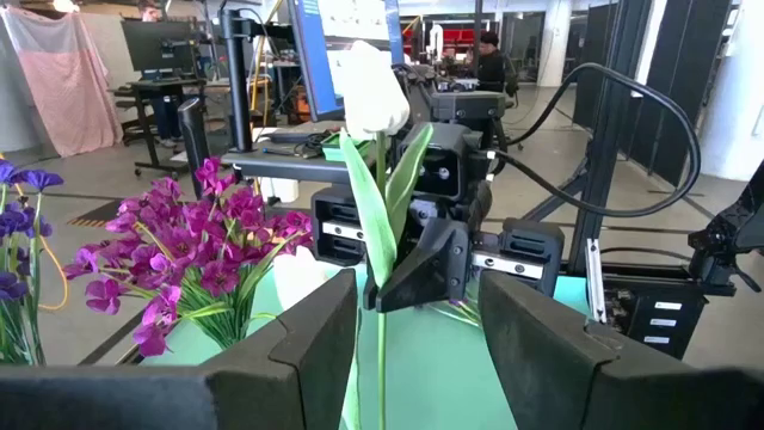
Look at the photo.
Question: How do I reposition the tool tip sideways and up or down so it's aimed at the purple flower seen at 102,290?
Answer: Left by 24.0 centimeters, down by 10.5 centimeters

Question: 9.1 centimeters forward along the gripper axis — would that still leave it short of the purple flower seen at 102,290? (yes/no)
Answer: Yes

